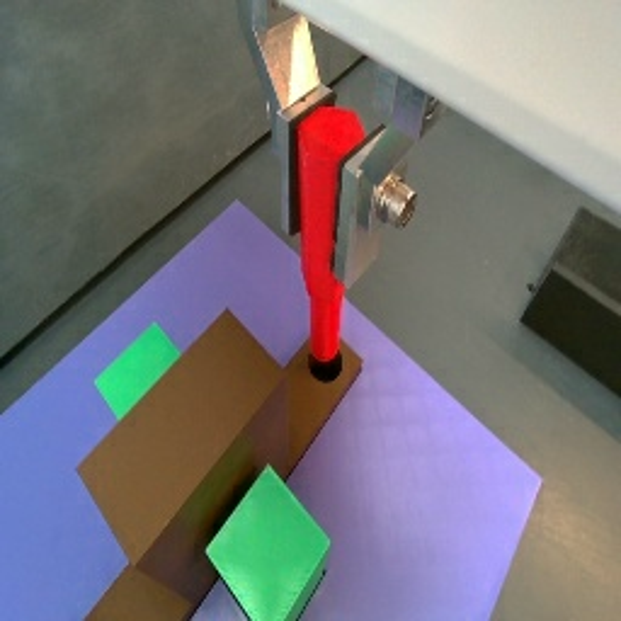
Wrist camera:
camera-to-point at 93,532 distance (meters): 0.175
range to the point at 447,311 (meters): 0.301
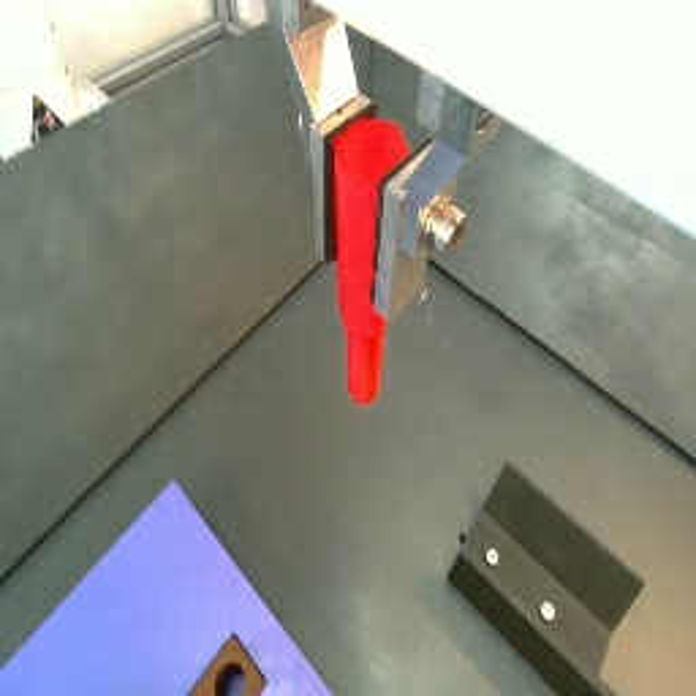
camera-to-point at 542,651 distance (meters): 0.304
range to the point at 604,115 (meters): 0.062
